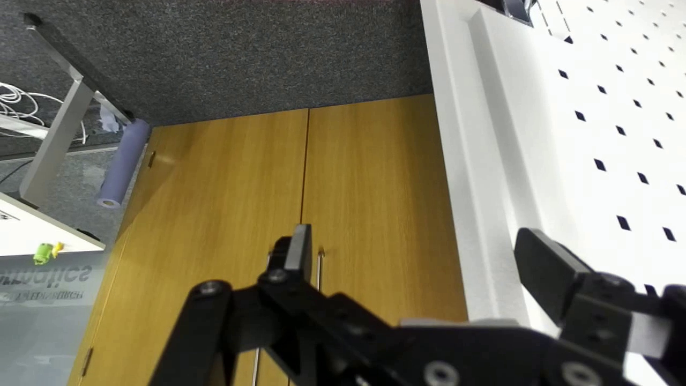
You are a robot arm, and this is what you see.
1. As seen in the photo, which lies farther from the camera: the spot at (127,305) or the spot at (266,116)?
The spot at (266,116) sits farther back.
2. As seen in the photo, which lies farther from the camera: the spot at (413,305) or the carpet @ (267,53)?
The carpet @ (267,53) sits farther back.
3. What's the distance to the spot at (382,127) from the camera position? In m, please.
1.74 metres from the camera.
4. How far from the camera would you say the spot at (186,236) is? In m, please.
1.66 metres from the camera.
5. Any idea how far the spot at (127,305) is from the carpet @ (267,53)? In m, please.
Around 1.23 metres.
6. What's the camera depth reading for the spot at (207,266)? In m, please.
The depth is 1.56 metres.
